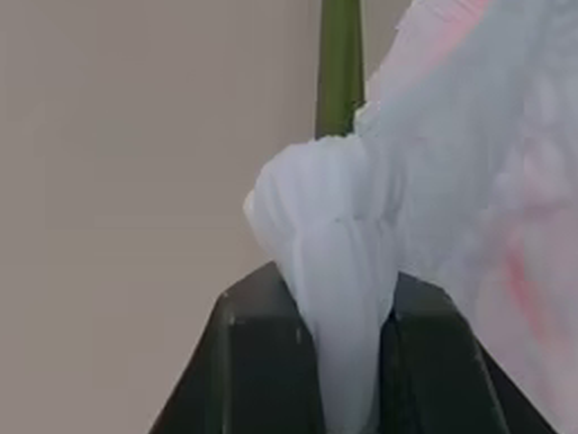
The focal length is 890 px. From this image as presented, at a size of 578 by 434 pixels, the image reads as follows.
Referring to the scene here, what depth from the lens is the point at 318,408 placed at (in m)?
0.068

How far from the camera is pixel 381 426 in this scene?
0.245 feet

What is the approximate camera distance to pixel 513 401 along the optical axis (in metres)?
0.071

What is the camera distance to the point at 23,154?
1.071ft

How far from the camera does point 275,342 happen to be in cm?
7.2

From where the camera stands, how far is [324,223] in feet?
0.263

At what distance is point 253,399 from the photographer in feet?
0.222

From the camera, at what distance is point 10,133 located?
33.2 cm

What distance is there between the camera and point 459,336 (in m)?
0.074
